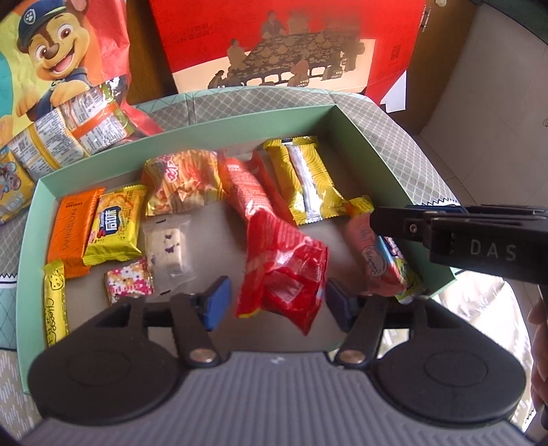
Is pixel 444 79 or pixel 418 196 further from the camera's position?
pixel 444 79

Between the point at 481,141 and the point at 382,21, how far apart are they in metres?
0.897

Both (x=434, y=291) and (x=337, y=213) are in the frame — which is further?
(x=337, y=213)

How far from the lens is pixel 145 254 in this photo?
0.213m

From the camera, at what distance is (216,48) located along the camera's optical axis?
11.63 inches

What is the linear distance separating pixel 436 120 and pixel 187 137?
1253mm

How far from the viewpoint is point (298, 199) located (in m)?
0.245

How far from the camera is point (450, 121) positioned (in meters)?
0.953

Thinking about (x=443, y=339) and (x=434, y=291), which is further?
(x=434, y=291)

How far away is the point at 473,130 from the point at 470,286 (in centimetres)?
104.1

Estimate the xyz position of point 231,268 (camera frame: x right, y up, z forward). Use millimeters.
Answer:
(-41, -43, 223)

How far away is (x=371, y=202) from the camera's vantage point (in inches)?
9.63

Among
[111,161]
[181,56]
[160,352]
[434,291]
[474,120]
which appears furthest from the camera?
[474,120]

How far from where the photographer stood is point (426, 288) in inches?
7.82

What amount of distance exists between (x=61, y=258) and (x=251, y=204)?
20.8cm

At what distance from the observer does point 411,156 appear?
1.069 ft

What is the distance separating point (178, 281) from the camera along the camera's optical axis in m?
0.208

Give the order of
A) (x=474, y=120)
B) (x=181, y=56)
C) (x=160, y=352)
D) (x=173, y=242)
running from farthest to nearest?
(x=474, y=120) → (x=181, y=56) → (x=173, y=242) → (x=160, y=352)

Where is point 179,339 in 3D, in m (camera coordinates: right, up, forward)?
(-0.029, -0.035, 0.066)

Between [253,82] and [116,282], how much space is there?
0.344 metres

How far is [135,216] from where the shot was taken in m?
0.224

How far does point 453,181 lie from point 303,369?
133.1 cm

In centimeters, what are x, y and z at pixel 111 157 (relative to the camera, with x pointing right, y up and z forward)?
(-18.3, 6.8, 23.2)
